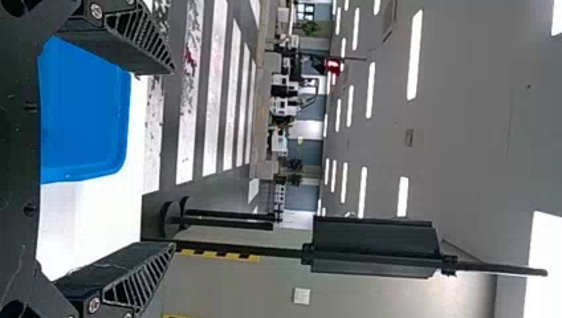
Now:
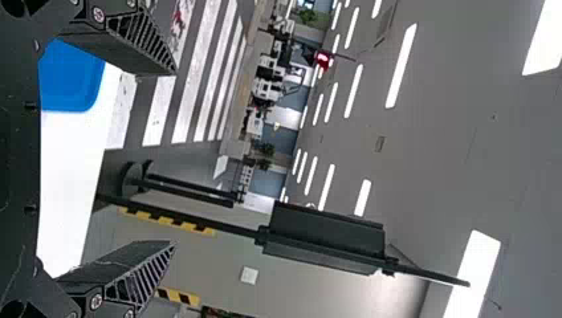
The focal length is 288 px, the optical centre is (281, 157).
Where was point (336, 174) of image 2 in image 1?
[369, 177]
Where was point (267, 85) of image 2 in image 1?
[283, 102]
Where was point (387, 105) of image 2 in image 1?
[409, 97]
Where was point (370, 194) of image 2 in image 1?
[409, 191]
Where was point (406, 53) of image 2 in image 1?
[417, 41]
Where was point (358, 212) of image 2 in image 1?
[401, 213]
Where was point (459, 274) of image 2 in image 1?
[530, 264]
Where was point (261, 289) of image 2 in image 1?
[317, 308]
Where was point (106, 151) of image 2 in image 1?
[144, 196]
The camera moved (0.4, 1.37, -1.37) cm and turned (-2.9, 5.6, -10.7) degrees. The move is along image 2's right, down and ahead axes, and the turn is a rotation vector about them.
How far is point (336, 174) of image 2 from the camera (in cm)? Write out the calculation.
Match in image 1: (369, 177)
Lens distortion: small
With the camera's turn undone = (369, 177) rotated by (2.9, -5.6, 10.7) degrees = (335, 175)
Parallax in x = 335 − 336 = -1 px, too small to triangulate
Depth by eye ≈ 621.3 cm
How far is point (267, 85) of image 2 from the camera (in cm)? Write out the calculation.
Match in image 1: (283, 102)
Lens distortion: small
With the camera's turn undone = (283, 102) rotated by (2.9, -5.6, 10.7) degrees = (267, 85)
Parallax in x = 267 − 267 = 0 px, too small to triangulate
Depth by eye ≈ 871.0 cm
